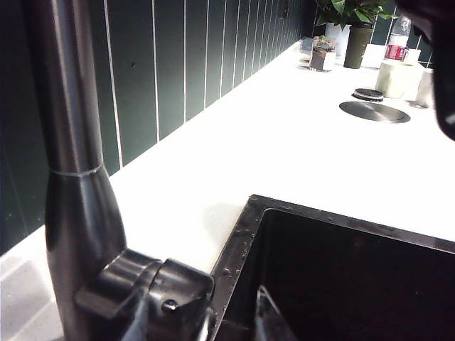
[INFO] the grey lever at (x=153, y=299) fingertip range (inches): 3
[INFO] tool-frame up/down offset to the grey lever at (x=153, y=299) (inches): 2 down
